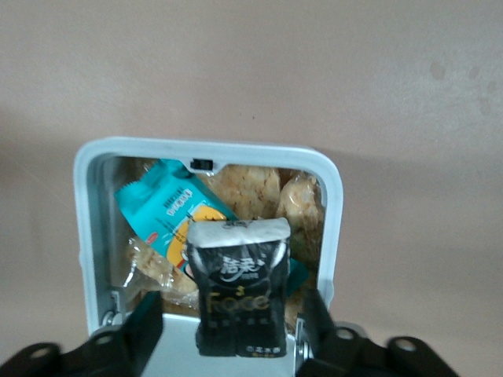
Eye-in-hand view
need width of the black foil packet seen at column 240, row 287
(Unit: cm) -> 4.4
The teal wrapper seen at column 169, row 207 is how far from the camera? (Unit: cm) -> 17.4
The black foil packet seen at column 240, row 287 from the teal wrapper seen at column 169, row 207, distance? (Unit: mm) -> 61
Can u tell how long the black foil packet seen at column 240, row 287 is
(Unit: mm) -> 73
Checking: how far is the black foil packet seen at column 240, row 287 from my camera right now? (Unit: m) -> 0.150
